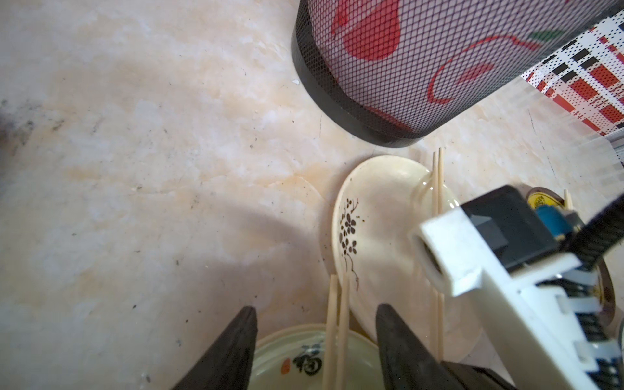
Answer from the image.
From the hand's current position, the cream flower plate located at column 371, row 219 is to the right.
For the fingertips to be even with the cream flower plate located at column 371, row 219, the arm must advance 8.8 cm.
